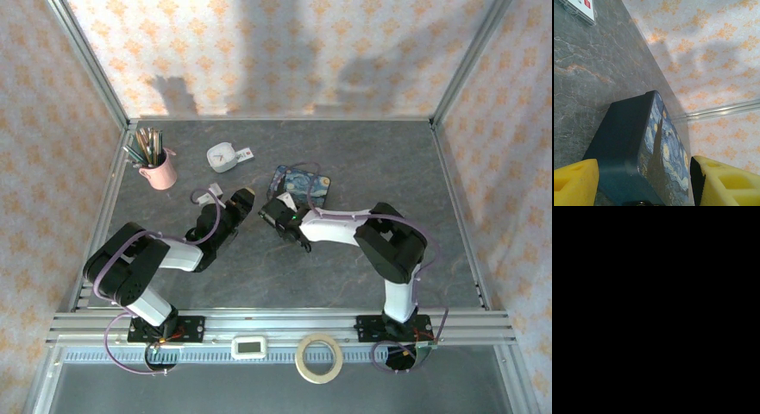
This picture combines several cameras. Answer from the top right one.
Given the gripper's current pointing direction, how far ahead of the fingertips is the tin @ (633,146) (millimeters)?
61 mm

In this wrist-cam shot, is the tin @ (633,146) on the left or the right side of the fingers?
left

